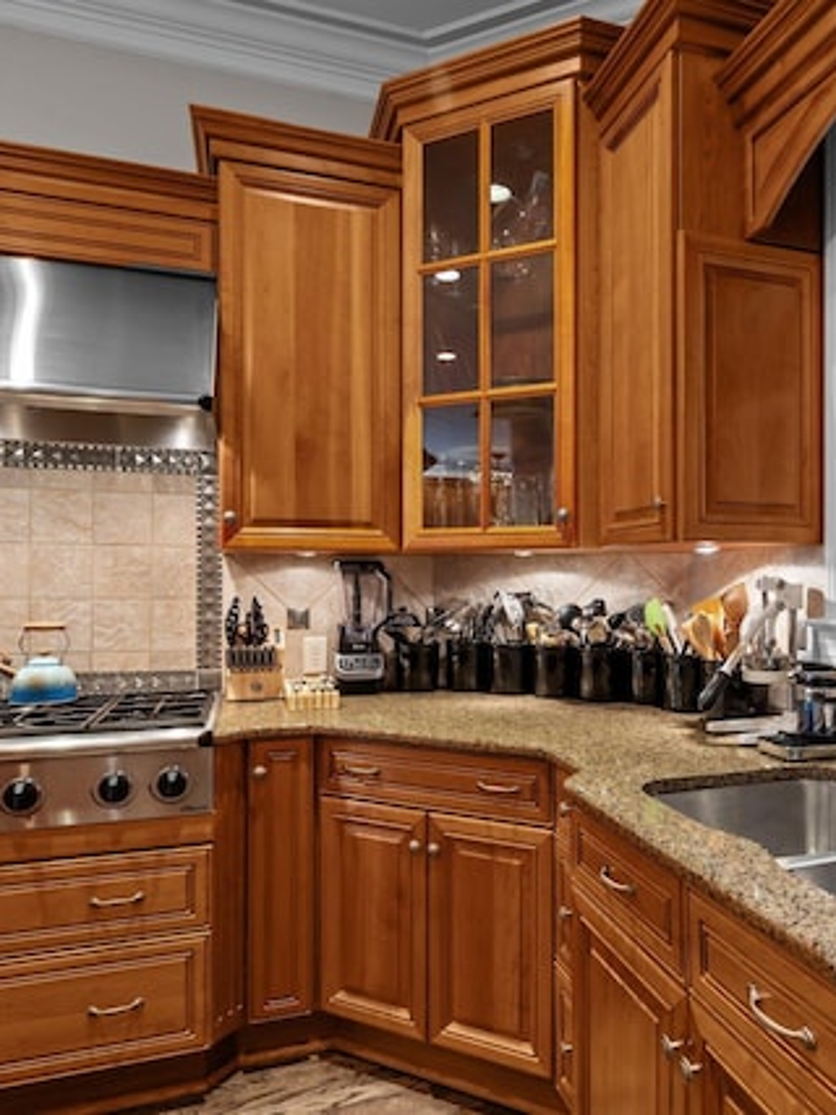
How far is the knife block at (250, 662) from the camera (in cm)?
253.1
